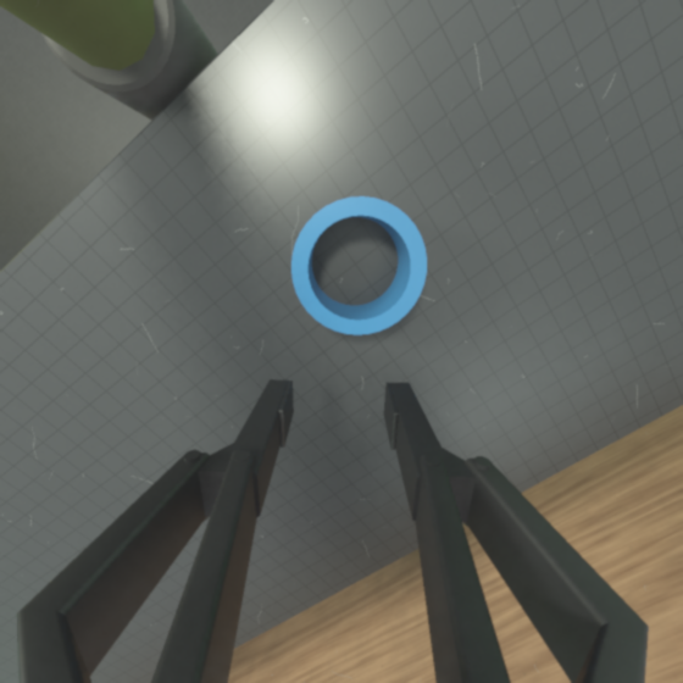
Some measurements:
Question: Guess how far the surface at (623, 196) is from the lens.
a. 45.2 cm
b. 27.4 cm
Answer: b

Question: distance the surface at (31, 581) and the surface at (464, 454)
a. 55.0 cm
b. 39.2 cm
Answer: a

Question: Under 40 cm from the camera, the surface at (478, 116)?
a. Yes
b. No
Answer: a

